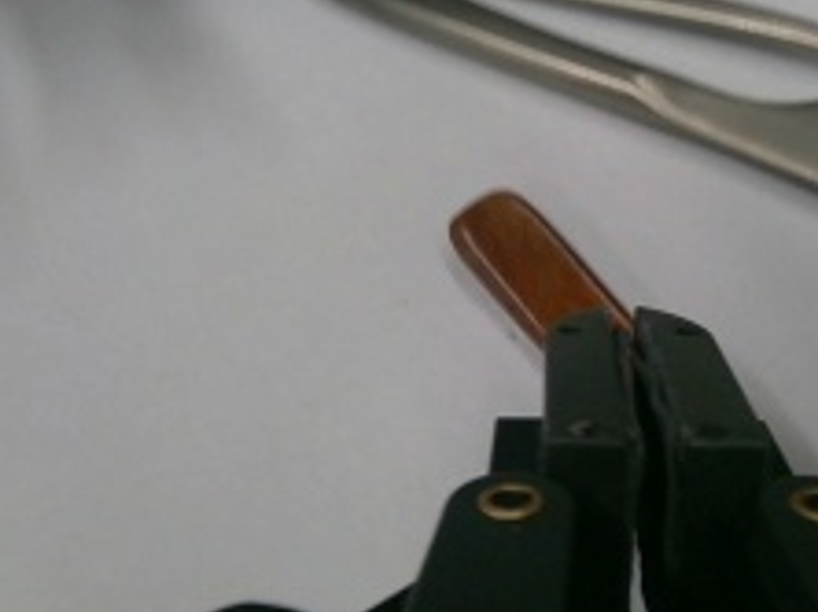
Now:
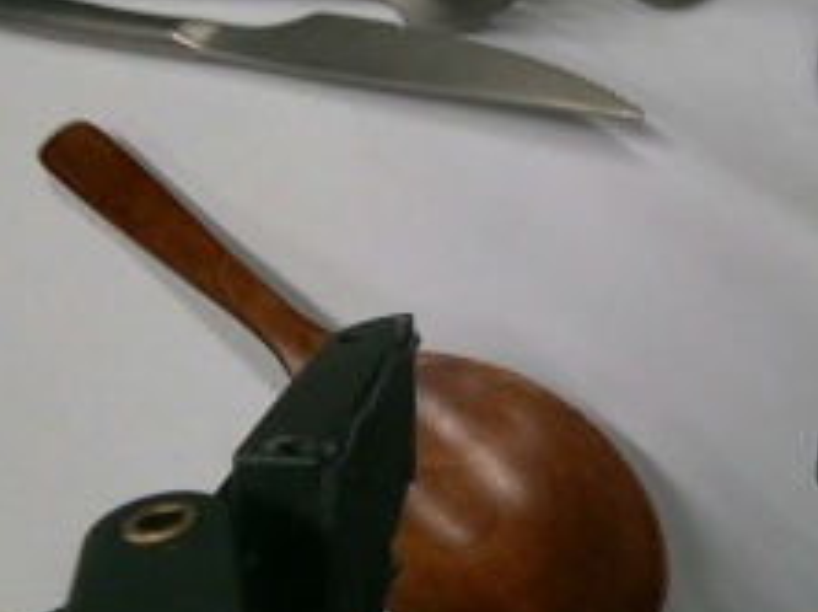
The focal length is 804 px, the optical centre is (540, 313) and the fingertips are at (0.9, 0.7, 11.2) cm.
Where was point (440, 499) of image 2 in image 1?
out of view
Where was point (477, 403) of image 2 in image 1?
out of view
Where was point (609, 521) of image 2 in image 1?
out of view
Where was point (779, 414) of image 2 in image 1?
out of view
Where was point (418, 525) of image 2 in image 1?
out of view
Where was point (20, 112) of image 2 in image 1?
[402, 142]
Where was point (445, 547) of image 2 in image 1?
out of view
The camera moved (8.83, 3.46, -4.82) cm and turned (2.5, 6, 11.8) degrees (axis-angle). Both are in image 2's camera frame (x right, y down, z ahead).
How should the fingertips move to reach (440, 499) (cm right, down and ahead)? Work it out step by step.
Same point in image 1: out of view, so can't triangulate
Estimated depth ≈ 10.0 cm
Right of the camera = (x - centre x) · depth / focal length = (440 - 540) · 10.0 / 804 = -1.2 cm
Down from the camera = (y - centre y) · depth / focal length = (499 - 313) · 10.0 / 804 = 2.3 cm
Offset = (right, down, depth) - fingertips = (-1.2, 2.3, 10.0) - (0.9, 0.7, 11.2) = (-2.1, 1.6, -1.2) cm
Between the fingers? maybe
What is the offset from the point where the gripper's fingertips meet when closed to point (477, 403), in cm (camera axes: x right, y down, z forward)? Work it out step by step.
Same point in image 1: out of view, so can't triangulate
Estimated depth ≈ 11.2 cm
Right of the camera = (x - centre x) · depth / focal length = (477 - 540) · 11.2 / 804 = -0.9 cm
Down from the camera = (y - centre y) · depth / focal length = (403 - 313) · 11.2 / 804 = 1.3 cm
Offset = (right, down, depth) - fingertips = (-0.9, 1.3, 11.2) - (0.9, 0.7, 11.2) = (-1.8, 0.6, 0.0) cm
Between the fingers? yes
